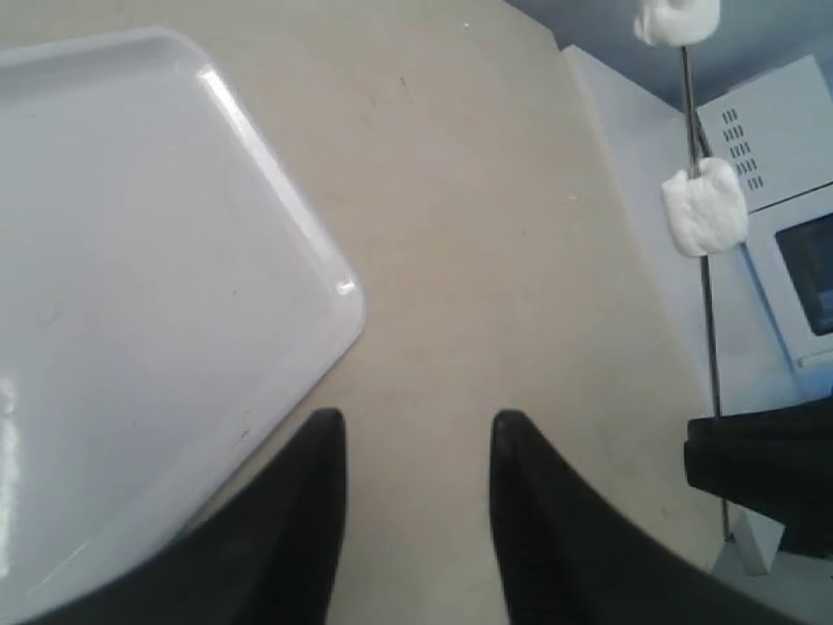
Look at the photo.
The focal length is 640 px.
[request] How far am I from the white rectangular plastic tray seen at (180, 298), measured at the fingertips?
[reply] Close to 20.5 centimetres.
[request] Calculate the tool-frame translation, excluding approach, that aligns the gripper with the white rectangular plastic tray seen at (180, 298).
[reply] You'd move 10.8 centimetres to the left and 3.7 centimetres down.
